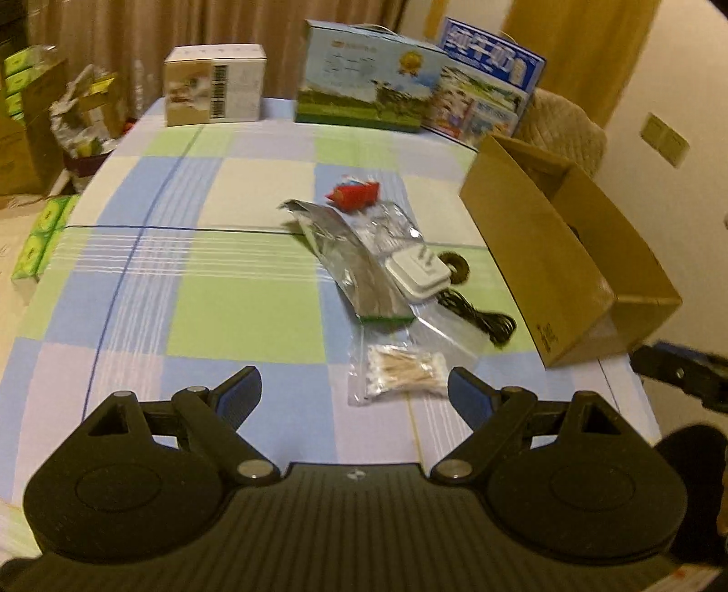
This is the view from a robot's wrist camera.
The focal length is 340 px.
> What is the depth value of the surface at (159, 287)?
Looks like 30.7 cm.
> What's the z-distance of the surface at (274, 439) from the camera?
Roughly 24.3 cm from the viewpoint.
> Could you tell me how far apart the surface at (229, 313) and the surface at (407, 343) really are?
The distance is about 17.7 cm.
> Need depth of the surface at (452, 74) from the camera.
That's 59.7 cm.
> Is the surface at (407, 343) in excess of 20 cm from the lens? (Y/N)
Y
